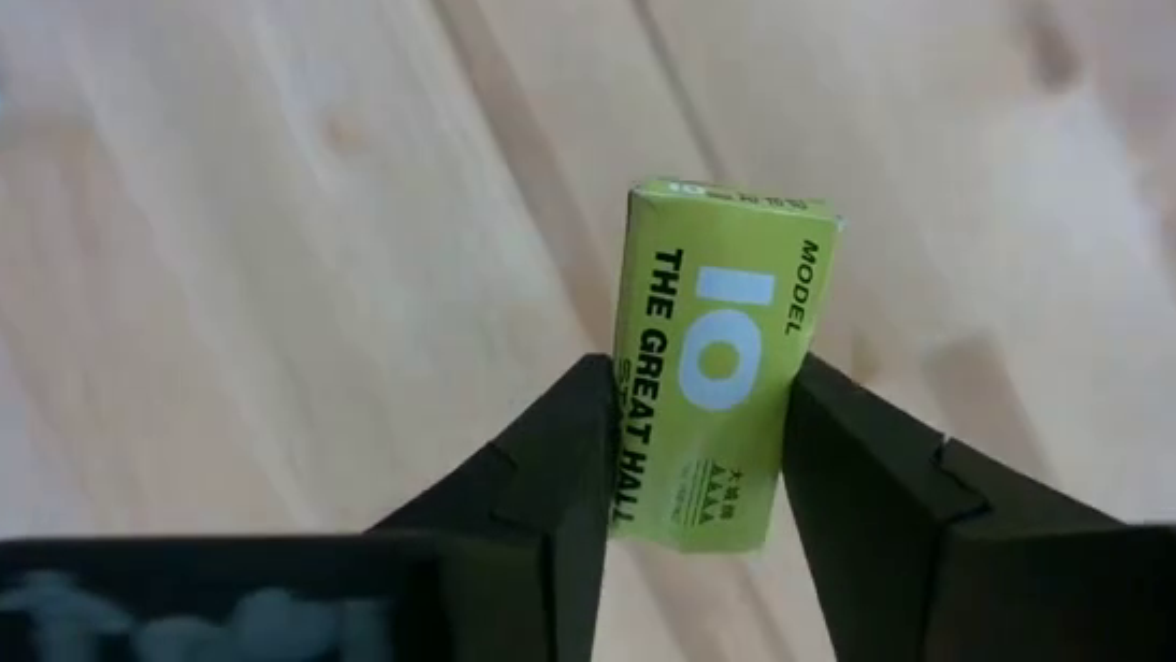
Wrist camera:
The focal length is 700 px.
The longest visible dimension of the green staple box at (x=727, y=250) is two inches.
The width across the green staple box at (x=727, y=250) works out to one inch.
